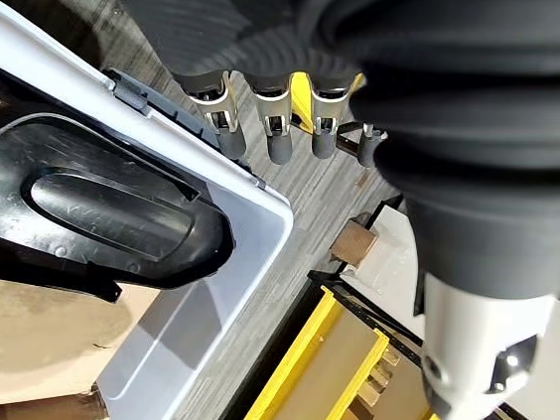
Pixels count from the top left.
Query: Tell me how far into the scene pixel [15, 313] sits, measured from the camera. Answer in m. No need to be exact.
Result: 0.29
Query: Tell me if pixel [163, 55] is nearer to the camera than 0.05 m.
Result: No
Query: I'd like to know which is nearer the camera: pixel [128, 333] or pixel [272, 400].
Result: pixel [128, 333]
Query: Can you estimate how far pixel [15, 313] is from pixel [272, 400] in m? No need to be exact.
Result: 1.19
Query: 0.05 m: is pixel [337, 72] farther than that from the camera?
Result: Yes
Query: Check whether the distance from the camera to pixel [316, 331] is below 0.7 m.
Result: No
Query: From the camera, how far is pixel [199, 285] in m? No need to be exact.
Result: 0.42
